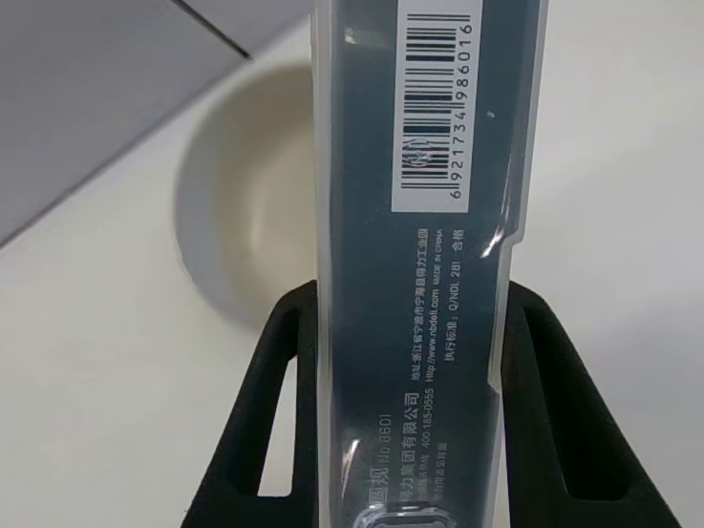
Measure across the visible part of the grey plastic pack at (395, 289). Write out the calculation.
Actual span ~ 3.6 cm
Edges: (317, 288), (509, 291)
Apparent span = sqrt((509 - 317)**2 + (291 - 288)**2) = 192 px
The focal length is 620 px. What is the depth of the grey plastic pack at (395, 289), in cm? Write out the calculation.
Distance from the camera = focal length * actual span / apparent span = 620 * 3.6 / 192 = 11.6 cm
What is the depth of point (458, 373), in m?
0.122
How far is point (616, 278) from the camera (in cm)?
27.2
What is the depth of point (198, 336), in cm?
35.5
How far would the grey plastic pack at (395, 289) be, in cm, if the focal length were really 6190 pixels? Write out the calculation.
Distance from the camera = focal length * actual span / apparent span = 6190 * 3.6 / 192 = 116.1 cm
